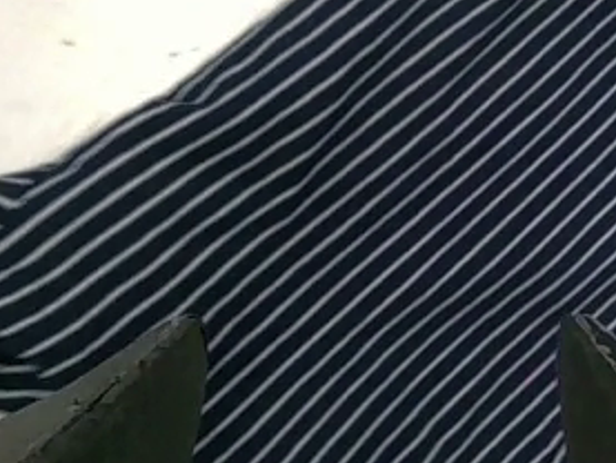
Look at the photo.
depth separation the point at (23,294) to the point at (459,346) ... 3 centimeters
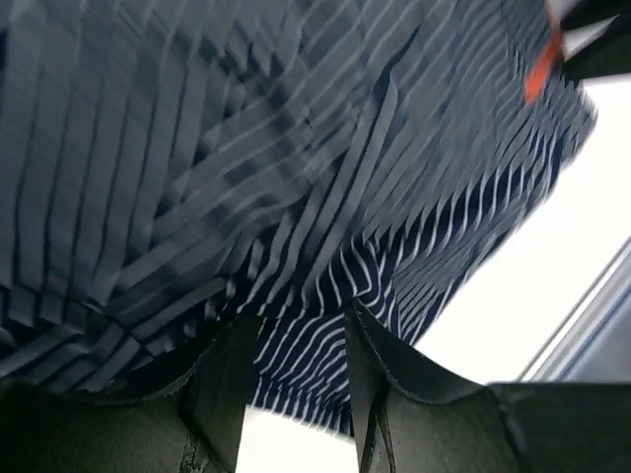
depth separation the point at (17,319) to the point at (453,181) ... 8 centimeters
